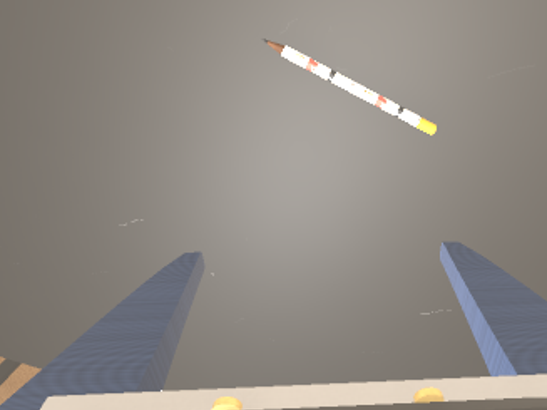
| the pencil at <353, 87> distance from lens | 0.270 meters |
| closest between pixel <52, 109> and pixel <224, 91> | pixel <224, 91> |
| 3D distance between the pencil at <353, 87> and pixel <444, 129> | 0.079 meters |
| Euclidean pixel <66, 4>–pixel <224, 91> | 0.136 meters |
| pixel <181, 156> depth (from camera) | 0.360 meters |
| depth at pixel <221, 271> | 0.430 meters |
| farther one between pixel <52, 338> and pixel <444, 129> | pixel <52, 338> |
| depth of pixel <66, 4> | 0.313 meters |
